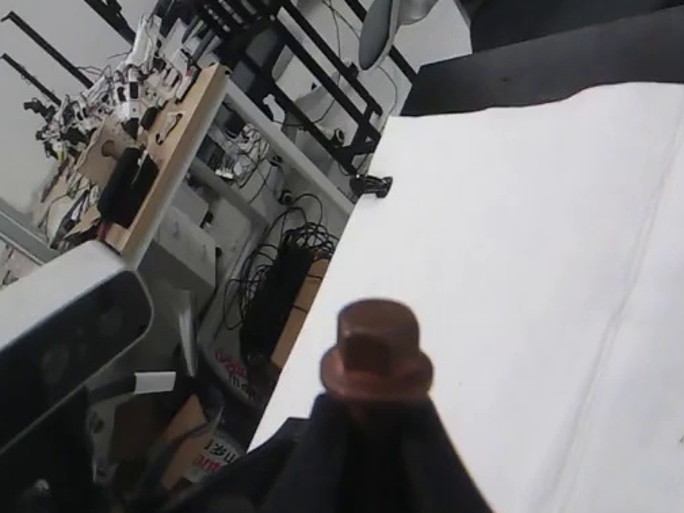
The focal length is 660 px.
Which has more distance from the camera: the spot at (423, 475) or the spot at (642, 288)?
Answer:
the spot at (642, 288)
Which is closer to where the photo was taken from, the spot at (206, 217) or the spot at (404, 172)?
Answer:
the spot at (404, 172)
Please tell me the depth of the spot at (644, 84) as seen from the camera. Report lengths in mm.
Answer:
approximately 534 millimetres
What is the range offset of the spot at (489, 378) behind the spot at (69, 370), in mm?
Answer:
approximately 314 millimetres
